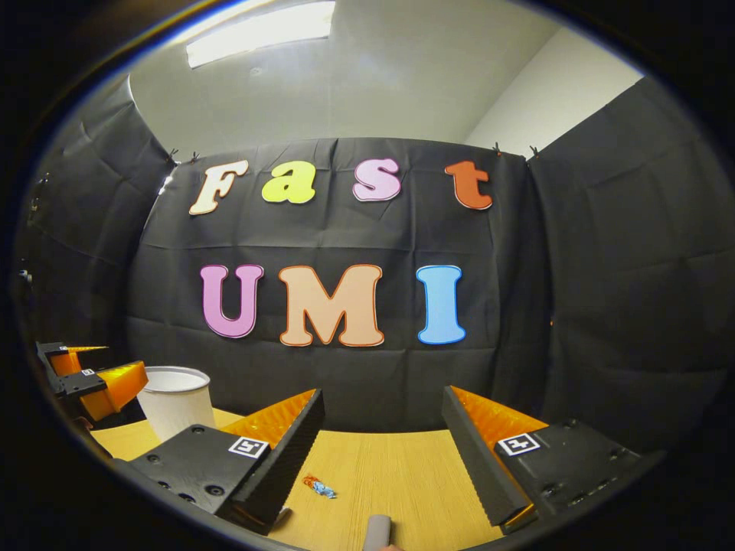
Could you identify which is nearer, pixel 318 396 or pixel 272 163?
pixel 318 396

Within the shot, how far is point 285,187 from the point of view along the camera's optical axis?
0.83 meters

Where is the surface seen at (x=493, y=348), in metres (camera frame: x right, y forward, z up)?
(0.418, 0.710, -0.277)

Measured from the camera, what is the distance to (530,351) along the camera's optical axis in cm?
70.8

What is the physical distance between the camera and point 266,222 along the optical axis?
794 millimetres

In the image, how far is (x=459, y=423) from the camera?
0.09m

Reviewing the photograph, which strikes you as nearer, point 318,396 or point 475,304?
point 318,396

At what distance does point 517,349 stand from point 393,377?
448mm

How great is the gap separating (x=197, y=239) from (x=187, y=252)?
7.3cm

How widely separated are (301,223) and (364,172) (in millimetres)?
311

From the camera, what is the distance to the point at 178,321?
706mm

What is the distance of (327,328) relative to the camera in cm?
72.8

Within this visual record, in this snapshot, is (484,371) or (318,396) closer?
(318,396)

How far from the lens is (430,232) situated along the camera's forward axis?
78.5 centimetres

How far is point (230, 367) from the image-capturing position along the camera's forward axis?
695mm

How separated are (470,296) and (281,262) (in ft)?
2.07

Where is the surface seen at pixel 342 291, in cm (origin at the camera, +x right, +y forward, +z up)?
(-7.7, 74.9, -5.4)
